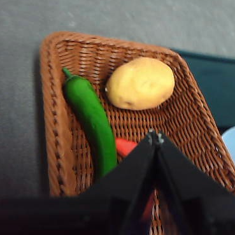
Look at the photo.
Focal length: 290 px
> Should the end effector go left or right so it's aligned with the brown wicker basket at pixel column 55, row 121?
left
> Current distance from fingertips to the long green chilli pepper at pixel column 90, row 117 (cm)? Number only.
20
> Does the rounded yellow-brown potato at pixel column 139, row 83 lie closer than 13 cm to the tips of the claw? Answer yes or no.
no
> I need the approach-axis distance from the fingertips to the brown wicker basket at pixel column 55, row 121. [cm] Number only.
13
